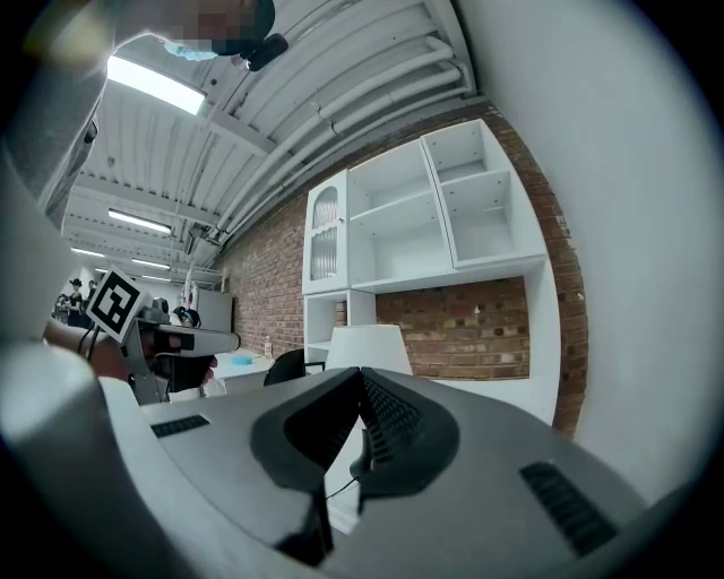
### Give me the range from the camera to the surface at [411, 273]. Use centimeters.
It's 81.5 cm away.

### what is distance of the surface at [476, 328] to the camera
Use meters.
The depth is 0.676 m.

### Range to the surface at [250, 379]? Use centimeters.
100.3 cm or so.

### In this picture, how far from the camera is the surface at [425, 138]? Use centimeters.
About 58.5 cm.

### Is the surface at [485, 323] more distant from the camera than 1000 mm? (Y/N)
N

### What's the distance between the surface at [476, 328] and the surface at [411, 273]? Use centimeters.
40.0 cm

